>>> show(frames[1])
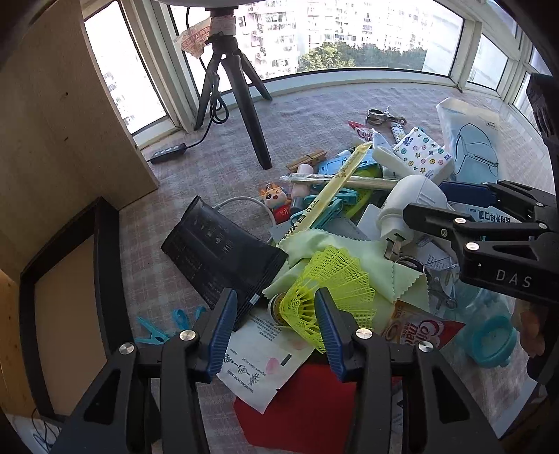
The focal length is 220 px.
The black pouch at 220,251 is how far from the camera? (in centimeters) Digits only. 19
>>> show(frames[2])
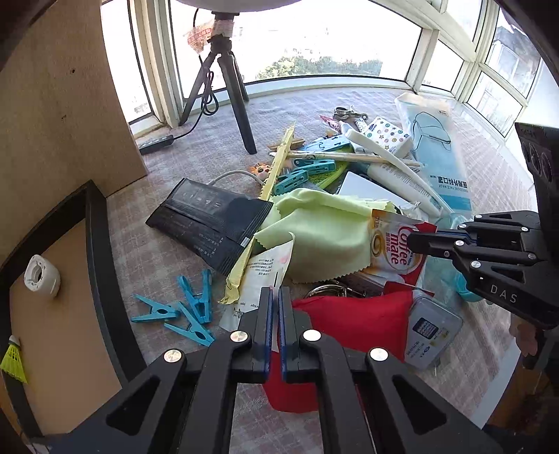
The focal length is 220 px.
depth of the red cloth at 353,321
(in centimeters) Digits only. 14
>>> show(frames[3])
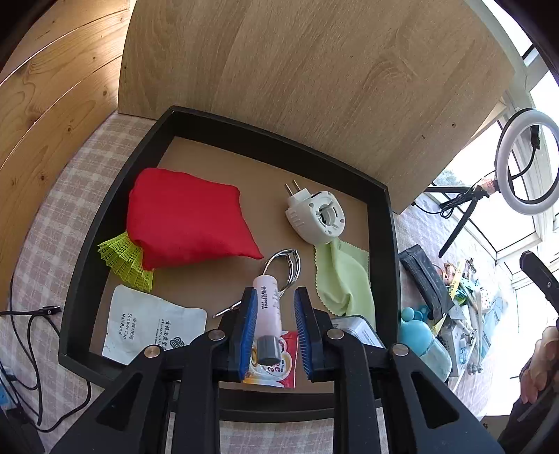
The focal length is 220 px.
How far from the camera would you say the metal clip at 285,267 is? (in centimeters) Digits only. 25
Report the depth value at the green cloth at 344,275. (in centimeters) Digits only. 24
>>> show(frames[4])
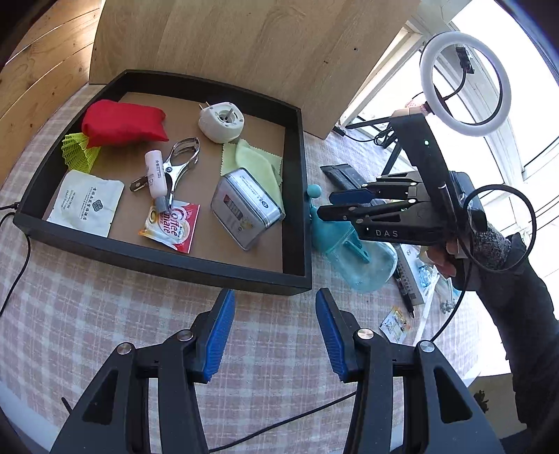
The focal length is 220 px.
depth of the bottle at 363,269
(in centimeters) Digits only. 27
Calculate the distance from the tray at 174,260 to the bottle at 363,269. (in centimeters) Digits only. 23
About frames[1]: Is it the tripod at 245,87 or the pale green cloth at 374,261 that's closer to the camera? pale green cloth
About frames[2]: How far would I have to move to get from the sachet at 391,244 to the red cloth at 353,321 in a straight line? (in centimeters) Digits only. 7
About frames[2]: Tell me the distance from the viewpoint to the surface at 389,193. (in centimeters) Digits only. 23
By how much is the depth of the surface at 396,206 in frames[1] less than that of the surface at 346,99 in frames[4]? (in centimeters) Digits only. 19
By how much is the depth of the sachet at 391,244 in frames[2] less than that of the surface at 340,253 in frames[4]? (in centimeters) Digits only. 10
